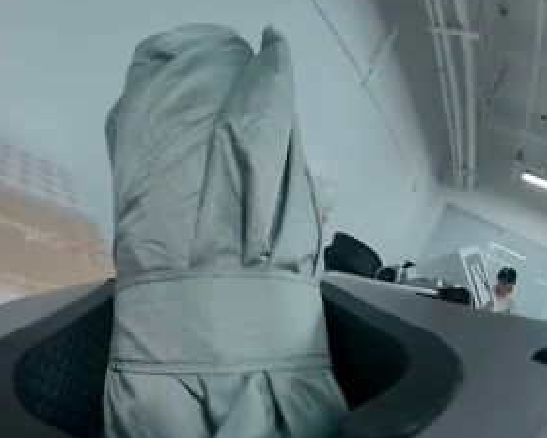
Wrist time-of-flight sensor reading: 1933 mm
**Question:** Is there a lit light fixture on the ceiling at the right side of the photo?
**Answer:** Yes, there is.

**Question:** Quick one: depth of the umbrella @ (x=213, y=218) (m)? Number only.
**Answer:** 0.09

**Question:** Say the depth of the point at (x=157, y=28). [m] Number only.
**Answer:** 0.91

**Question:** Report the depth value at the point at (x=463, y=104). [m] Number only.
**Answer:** 2.62

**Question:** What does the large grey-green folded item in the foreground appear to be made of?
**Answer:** It appears to be made of a thin woven fabric.

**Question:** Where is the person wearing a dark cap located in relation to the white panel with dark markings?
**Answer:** The person is next to the panel, on its right side in the photo.

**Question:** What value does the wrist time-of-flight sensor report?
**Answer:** The wrist time-of-flight sensor reports 1933 mm.

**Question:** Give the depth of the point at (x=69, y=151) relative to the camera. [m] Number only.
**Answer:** 0.92

